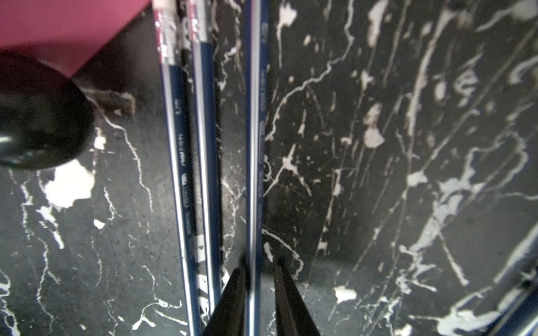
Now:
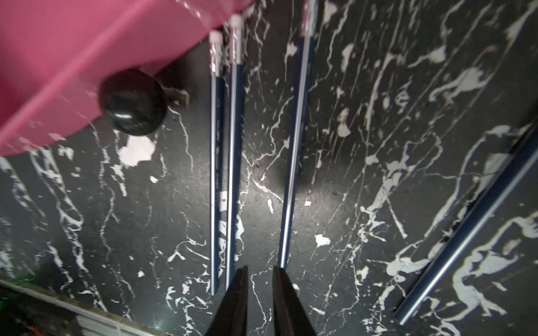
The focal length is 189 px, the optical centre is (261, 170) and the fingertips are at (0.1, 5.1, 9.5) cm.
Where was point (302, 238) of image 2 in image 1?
[316, 292]
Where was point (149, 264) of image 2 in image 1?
[108, 333]
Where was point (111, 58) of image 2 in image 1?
out of view
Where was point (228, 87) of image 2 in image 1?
[192, 83]
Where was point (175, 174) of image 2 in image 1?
[128, 215]
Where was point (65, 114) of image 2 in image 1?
out of view
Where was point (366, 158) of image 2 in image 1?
[409, 177]
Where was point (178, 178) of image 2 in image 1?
[132, 221]
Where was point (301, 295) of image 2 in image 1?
out of view
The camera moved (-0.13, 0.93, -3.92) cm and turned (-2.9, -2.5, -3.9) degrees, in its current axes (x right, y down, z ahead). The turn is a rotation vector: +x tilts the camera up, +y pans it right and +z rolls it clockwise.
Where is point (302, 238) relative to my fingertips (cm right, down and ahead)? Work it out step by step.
Same point in image 1: (316, 292)
Lens distortion: small
With the camera's turn undone = (316, 292) rotated by (2.9, 2.5, 3.9) degrees = (315, 284)
Shift in y = 284 − 238 = 46 px
Pixels from centre = 284 − 170 = 114 px
Depth = (focal length × move down − pixels from centre × move ahead) / shift = (189 × 0.93 − 114 × (-3.92)) / 46 = (175.77 − (-446.88)) / 46 = 622.65 / 46 = 13.5 cm
Right of the camera ≈ 3.0 cm
Down from the camera ≈ 4.6 cm
From the fingertips = (right, down, depth) − fingertips = (3.0, 4.6, 13.5) − (0.1, 5.1, 9.5) = (2.9, -0.5, 4.0) cm
Would the fingertips close on that exact spot? no
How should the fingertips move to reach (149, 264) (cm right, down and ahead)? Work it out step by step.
Same point in image 1: (108, 333)
Lens distortion: small
With the camera's turn undone = (108, 333) rotated by (2.9, 2.5, 3.9) degrees = (117, 302)
Shift in y = 302 − 264 = 38 px
Pixels from centre = 302 − 170 = 132 px
Depth = (focal length × move down − pixels from centre × move ahead) / shift = (189 × 0.93 − 132 × (-3.92)) / 38 = (175.77 − (-517.44)) / 38 = 693.21 / 38 = 18.2 cm
Right of the camera ≈ -10.8 cm
Down from the camera ≈ 8.5 cm
From the fingertips = (right, down, depth) − fingertips = (-10.8, 8.5, 18.2) − (0.1, 5.1, 9.5) = (-10.9, 3.4, 8.7) cm
Would the fingertips close on that exact spot? no
